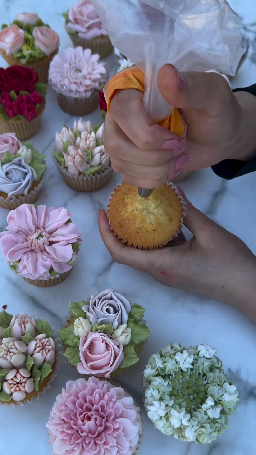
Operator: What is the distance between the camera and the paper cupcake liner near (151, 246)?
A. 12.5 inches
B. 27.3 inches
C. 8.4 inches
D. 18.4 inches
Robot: D
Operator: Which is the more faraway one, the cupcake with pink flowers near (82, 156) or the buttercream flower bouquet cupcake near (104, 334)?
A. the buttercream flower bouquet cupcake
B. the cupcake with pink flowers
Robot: B
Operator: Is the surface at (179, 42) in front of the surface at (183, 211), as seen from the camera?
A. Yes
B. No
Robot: A
